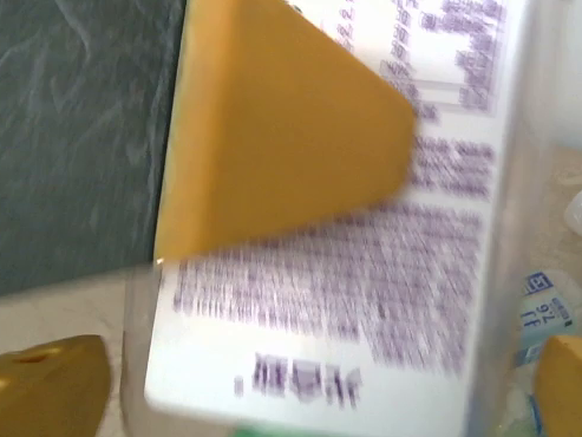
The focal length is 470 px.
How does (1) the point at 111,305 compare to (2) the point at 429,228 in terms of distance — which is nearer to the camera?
(2) the point at 429,228

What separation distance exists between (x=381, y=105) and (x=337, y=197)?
1.7 cm

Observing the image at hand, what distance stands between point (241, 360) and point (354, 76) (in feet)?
0.17

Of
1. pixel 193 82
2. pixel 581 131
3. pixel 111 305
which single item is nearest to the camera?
pixel 193 82

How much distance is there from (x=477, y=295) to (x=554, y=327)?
31.2cm

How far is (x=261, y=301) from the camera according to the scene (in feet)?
0.27

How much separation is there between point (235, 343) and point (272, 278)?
1.3cm

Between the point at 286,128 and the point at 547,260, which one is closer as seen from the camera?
the point at 286,128

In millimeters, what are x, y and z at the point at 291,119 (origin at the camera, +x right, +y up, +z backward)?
(0, 14, -64)

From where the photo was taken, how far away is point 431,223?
0.256 feet

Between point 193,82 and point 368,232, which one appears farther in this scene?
point 368,232

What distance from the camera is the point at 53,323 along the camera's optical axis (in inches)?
18.77

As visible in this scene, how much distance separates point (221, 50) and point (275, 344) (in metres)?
0.05

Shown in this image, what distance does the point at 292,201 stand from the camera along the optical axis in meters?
0.07

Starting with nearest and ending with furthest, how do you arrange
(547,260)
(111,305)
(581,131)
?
(547,260)
(111,305)
(581,131)

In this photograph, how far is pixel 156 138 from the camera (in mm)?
62

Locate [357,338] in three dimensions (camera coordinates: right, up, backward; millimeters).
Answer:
(11, -20, -80)

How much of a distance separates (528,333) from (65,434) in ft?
1.08

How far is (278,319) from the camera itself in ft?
0.27

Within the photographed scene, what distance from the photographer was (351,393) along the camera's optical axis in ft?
0.26

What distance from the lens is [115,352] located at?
1.454 feet

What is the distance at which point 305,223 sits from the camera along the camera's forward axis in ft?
0.22

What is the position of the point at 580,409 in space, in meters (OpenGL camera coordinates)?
(0.049, -0.033, -0.078)
